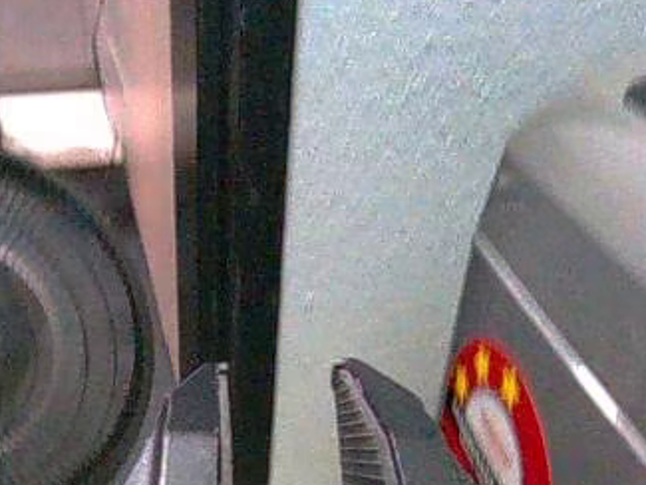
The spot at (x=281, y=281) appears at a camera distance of 16 in.
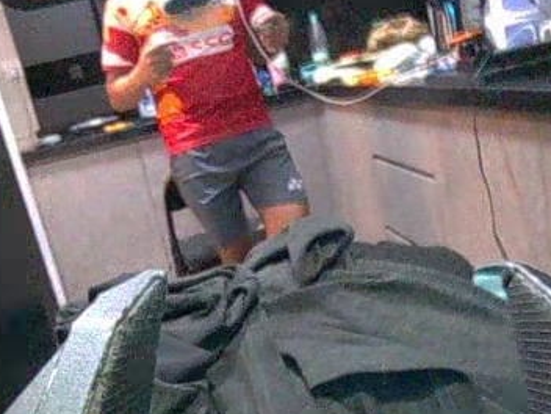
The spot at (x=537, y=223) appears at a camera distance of 45 in.
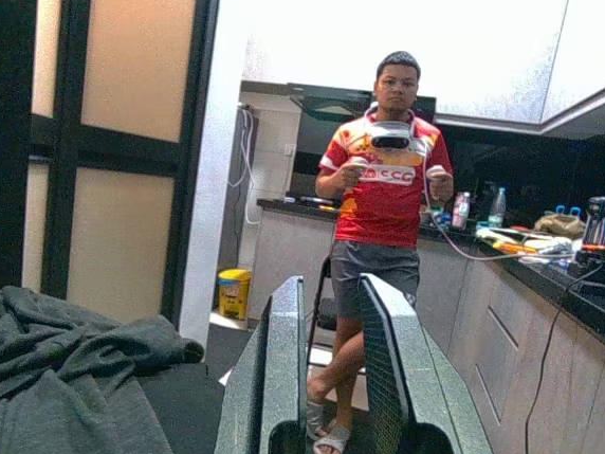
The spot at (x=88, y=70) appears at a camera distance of 33 in.
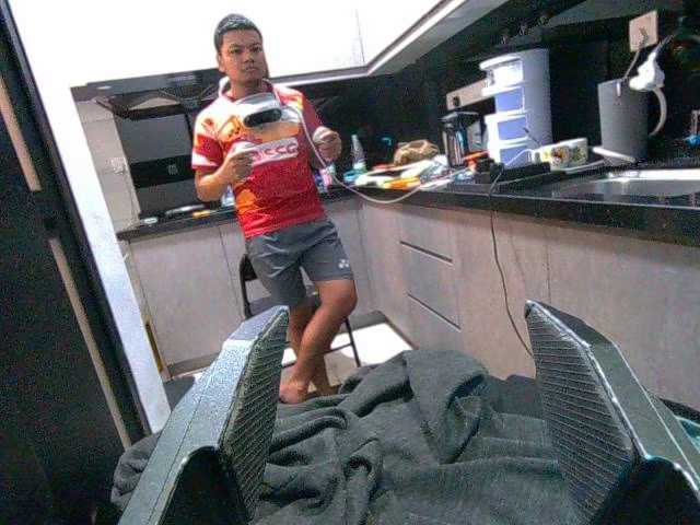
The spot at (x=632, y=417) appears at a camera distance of 3 in.
